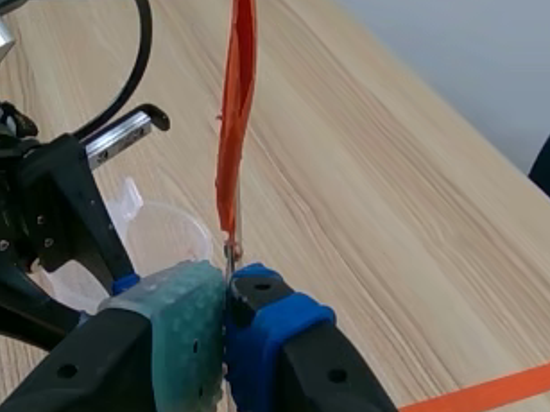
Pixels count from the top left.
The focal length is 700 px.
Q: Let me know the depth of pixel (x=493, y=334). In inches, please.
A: 18.9
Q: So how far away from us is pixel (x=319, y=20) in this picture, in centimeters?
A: 87.4
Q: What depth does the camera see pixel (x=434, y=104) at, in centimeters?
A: 73.1
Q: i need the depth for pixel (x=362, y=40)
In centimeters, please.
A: 84.2
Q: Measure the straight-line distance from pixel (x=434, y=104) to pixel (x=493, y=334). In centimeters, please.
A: 31.6
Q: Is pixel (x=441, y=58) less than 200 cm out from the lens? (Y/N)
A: Y
